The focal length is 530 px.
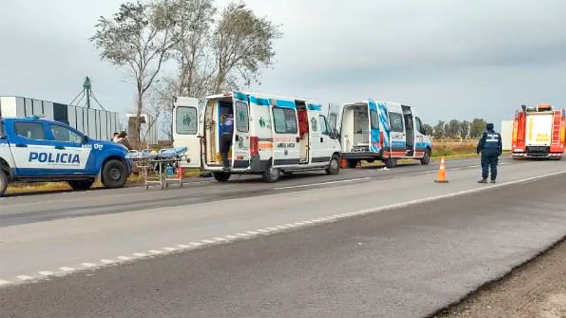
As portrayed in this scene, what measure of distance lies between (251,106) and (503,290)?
11.3 meters

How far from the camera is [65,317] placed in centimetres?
415

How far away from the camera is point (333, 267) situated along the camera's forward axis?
19.0ft

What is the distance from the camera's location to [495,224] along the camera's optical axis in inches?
343

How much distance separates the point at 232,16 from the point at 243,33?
3.97ft

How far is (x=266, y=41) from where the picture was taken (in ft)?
112

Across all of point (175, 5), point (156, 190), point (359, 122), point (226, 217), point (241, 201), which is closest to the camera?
point (226, 217)

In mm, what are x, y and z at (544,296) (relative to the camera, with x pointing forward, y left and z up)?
(5059, -2493, -1314)

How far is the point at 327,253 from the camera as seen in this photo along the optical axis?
6.45 metres

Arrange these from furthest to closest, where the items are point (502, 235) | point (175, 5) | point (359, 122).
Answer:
point (175, 5) > point (359, 122) > point (502, 235)

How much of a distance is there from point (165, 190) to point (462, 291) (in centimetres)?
1056

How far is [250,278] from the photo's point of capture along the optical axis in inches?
211

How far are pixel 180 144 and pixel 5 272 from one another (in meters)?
11.2

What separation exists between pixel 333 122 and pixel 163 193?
11865 millimetres

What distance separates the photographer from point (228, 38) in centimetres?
3316

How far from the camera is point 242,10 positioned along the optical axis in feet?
108

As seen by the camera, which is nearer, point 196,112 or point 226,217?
point 226,217

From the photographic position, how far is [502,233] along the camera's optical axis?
7961 mm

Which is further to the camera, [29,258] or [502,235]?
[502,235]

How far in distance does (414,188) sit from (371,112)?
948 centimetres

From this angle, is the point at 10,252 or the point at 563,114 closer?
the point at 10,252

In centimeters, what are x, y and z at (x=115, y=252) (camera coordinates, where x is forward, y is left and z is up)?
(638, 201, -113)

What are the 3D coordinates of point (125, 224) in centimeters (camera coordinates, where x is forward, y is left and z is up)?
(846, 252, -104)
